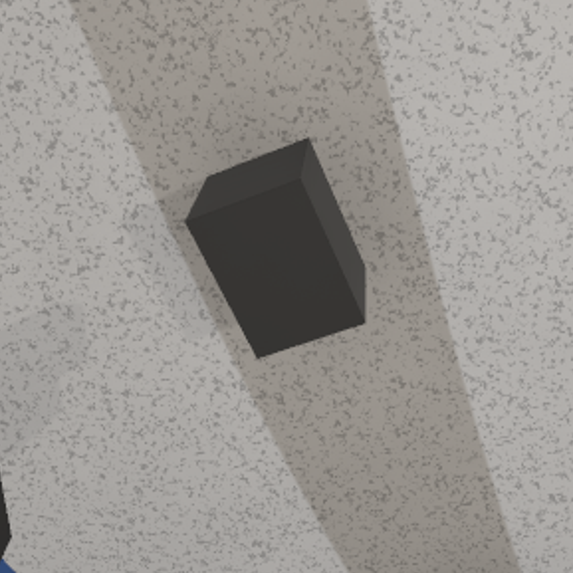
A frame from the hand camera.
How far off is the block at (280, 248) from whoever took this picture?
23.1 centimetres
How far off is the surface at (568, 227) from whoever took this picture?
26.0 centimetres
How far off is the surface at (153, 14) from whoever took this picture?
23.9 centimetres
